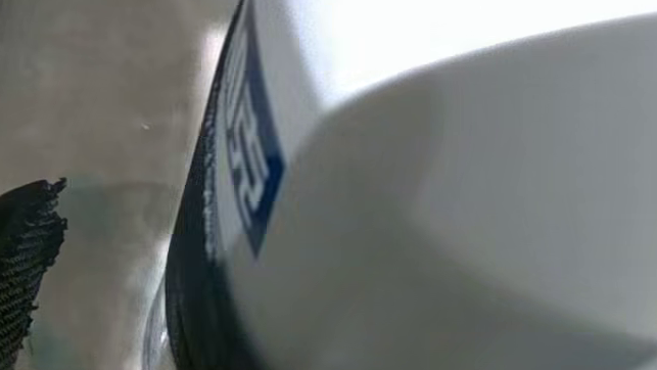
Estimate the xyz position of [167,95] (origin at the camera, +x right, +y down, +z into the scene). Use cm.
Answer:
(-8.0, -4.4, 31.6)

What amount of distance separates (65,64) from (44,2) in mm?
37

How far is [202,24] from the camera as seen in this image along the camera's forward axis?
0.334 metres

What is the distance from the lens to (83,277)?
271mm

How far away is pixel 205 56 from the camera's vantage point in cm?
33.9

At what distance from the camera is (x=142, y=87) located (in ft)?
1.028

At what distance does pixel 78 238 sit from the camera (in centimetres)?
27.8

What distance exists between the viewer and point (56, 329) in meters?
0.257

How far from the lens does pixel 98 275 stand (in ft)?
0.897

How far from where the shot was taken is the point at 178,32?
33.0 centimetres

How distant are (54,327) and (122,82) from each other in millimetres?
123

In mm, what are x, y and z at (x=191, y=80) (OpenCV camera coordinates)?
(-69, -52, 322)

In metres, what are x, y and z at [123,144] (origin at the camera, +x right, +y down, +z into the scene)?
(-0.097, -0.020, 0.300)

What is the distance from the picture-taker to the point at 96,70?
310 mm
